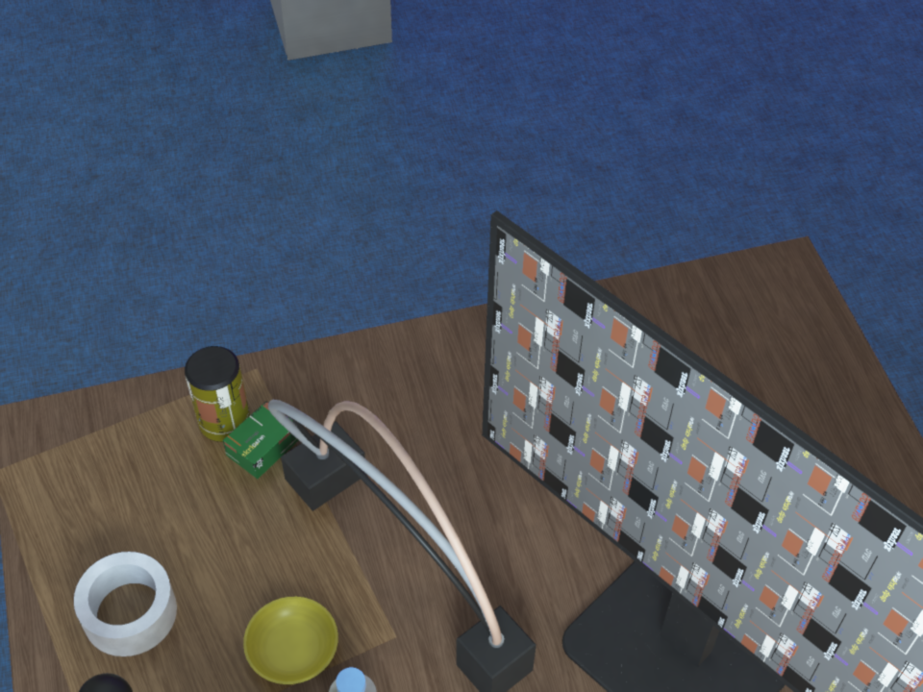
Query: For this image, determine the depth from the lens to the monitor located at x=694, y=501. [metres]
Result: 1.29
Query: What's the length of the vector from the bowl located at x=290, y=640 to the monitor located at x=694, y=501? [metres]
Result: 0.52
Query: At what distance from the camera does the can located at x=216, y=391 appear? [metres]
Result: 1.61
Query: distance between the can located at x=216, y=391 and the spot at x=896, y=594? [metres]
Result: 0.83
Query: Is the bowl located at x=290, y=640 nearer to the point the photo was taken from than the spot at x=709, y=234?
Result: Yes.
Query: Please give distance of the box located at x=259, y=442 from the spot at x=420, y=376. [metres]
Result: 0.24
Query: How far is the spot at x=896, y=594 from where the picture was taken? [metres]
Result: 1.13
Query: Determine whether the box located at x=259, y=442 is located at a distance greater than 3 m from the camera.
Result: No.
